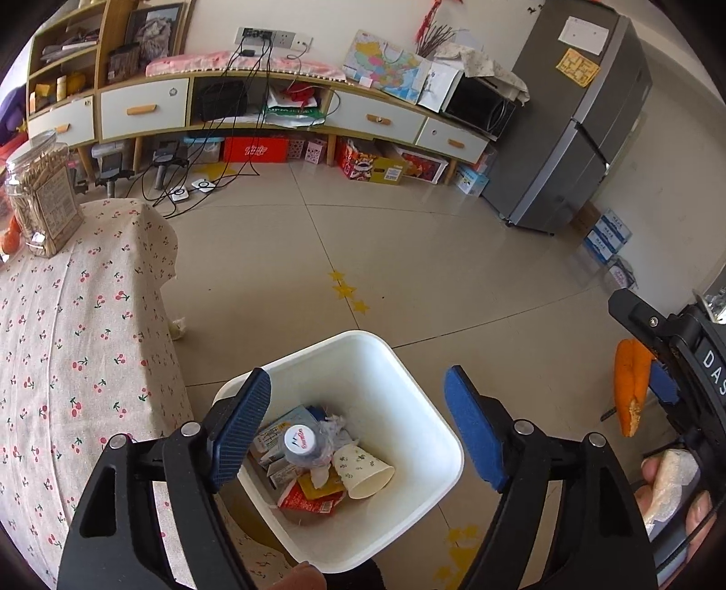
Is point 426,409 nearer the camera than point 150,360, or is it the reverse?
Point 150,360
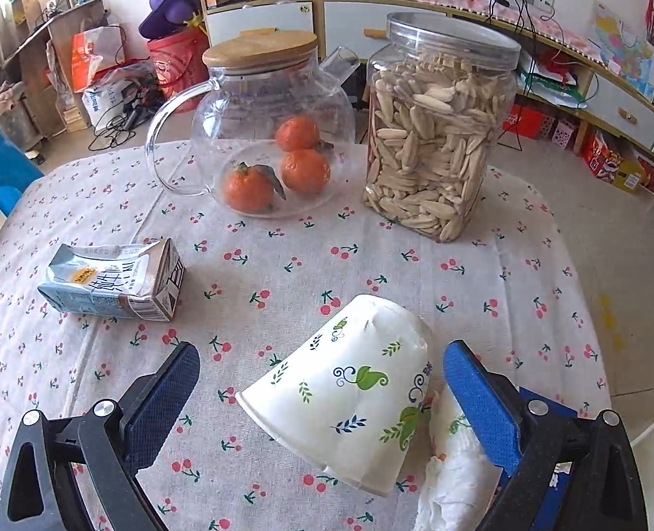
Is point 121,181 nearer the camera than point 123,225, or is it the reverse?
Point 123,225
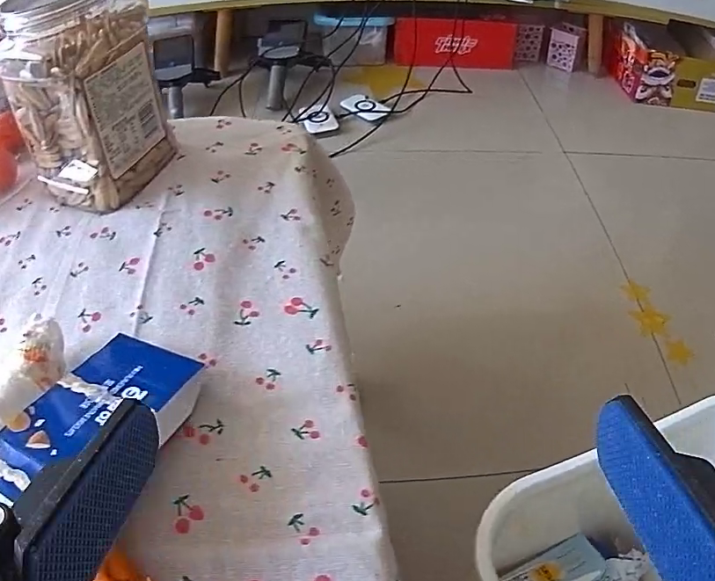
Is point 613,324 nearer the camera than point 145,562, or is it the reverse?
Point 145,562
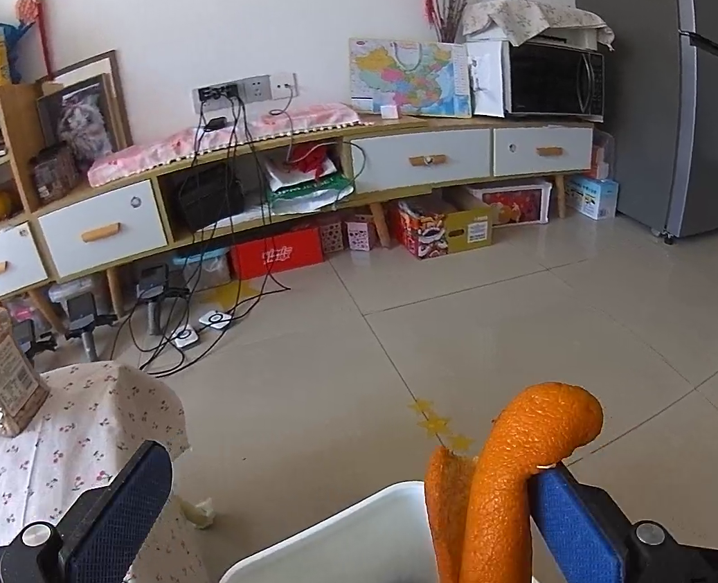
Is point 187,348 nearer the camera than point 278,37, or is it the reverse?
Point 187,348
